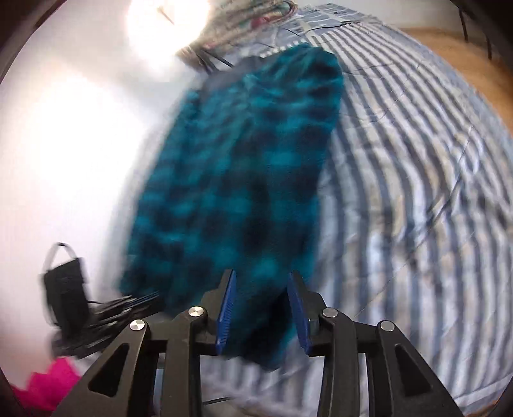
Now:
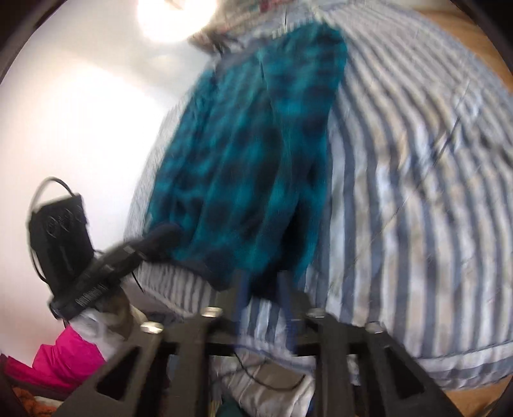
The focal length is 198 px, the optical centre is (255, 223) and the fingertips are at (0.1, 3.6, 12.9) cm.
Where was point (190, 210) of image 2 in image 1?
[169, 254]
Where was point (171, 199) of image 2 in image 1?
[151, 238]
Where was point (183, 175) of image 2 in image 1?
[163, 213]
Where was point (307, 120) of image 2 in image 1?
[297, 170]
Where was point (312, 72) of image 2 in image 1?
[304, 109]
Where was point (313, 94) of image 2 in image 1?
[304, 138]
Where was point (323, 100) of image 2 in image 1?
[314, 146]
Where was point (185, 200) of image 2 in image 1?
[165, 243]
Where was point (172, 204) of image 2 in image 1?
[152, 243]
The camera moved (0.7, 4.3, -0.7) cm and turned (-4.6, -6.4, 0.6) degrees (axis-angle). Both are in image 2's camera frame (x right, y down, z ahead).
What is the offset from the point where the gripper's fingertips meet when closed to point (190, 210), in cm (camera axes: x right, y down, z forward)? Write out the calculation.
Match in image 1: (169, 254)
Lens distortion: too large to triangulate
Depth ≈ 27.5 cm
Right of the camera ≈ -9.3 cm
Down from the camera ≈ -1.9 cm
Offset = (right, down, depth) - fingertips = (-9.3, -1.9, 27.5) - (0.1, 3.6, 12.9) = (-9.4, -5.5, 14.6) cm
Is that point where the fingertips would close? no
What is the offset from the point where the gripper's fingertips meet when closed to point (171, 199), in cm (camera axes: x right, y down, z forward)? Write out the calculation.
Match in image 1: (151, 238)
Lens distortion: too large to triangulate
Depth ≈ 30.7 cm
Right of the camera ≈ -14.0 cm
Down from the camera ≈ -3.9 cm
Offset = (right, down, depth) - fingertips = (-14.0, -3.9, 30.7) - (0.1, 3.6, 12.9) = (-14.1, -7.5, 17.8) cm
Is that point where the fingertips would close? no
